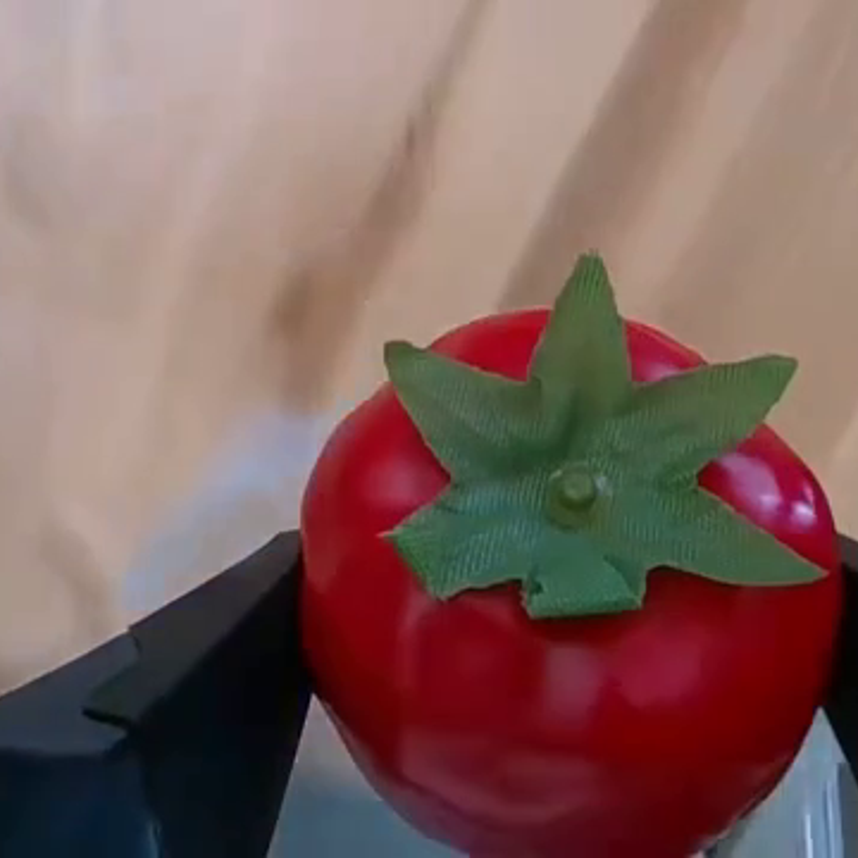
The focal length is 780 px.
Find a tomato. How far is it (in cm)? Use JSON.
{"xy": [556, 737], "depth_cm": 7.3}
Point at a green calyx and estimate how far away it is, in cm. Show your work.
Position in the image: (573, 508)
Edge pixels: (569, 280), (614, 610)
Size in pixels = sqrt((614 - 569)^2 + (610 - 280)^2) = 333 px
Physical size: about 3.3 cm
Distance = focal length * physical size / size in pixels = 780 * 3.3 / 333 = 7.7 cm
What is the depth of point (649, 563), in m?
0.07
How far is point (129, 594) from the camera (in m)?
0.24
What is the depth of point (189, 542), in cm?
23.9
